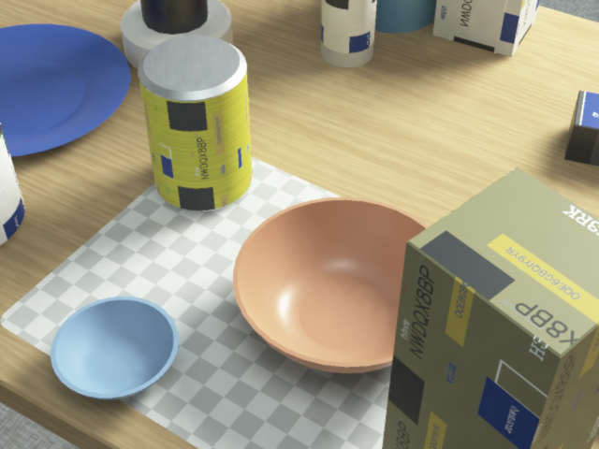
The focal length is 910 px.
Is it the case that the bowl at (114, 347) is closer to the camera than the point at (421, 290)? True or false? False.
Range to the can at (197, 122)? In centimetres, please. 60.8 cm.
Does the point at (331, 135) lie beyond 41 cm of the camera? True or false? True.
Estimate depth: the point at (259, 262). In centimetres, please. 59.9 cm.
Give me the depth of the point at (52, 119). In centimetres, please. 74.4 cm.
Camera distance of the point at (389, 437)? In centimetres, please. 44.9 cm.
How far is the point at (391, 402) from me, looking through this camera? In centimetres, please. 43.0 cm.
